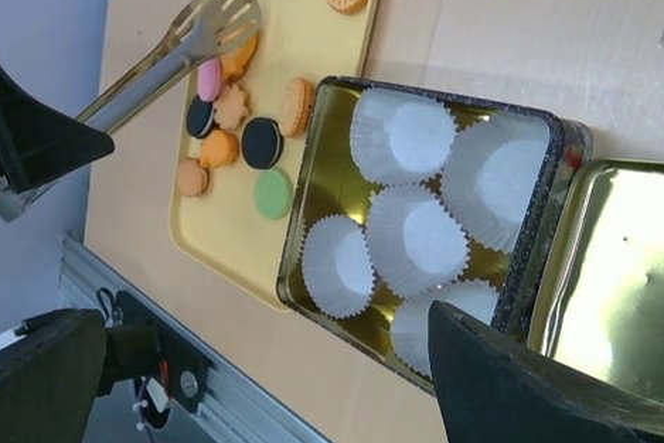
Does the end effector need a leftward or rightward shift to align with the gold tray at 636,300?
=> right
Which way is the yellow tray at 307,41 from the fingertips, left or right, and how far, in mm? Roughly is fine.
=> right: 26 mm
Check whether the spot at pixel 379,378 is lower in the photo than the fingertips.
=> yes
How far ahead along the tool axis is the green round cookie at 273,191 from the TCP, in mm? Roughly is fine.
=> about 269 mm
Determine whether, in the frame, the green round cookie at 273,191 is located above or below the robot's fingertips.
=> above
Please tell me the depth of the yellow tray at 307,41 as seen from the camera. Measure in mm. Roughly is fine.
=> about 456 mm
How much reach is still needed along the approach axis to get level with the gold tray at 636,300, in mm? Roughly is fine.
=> about 84 mm
